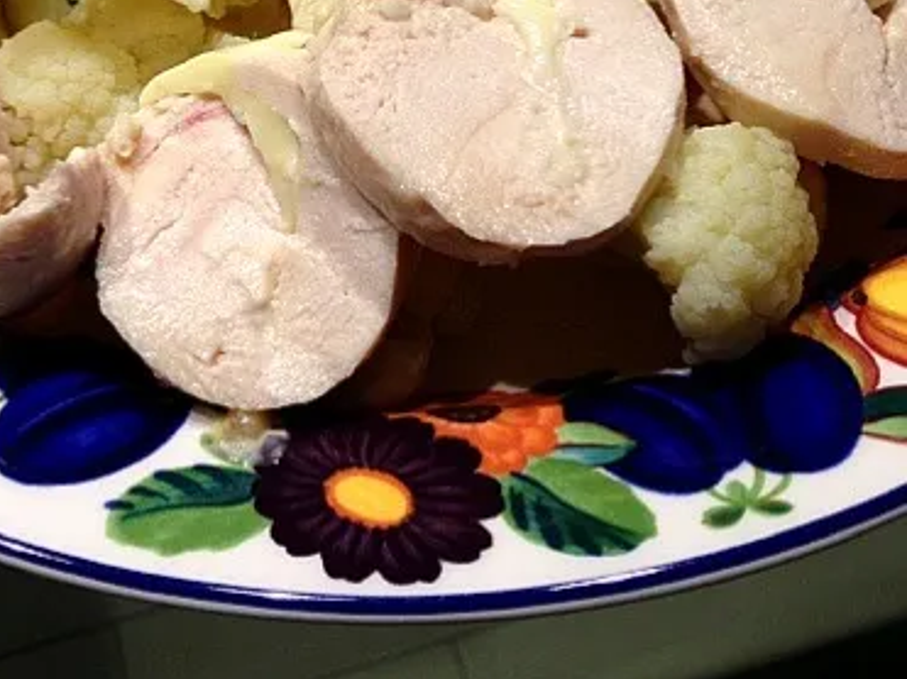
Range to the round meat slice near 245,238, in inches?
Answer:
about 16.9 in
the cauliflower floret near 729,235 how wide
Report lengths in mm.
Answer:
about 31 mm
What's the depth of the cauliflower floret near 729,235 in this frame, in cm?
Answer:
about 41.5 cm
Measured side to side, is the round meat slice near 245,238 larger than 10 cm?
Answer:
no
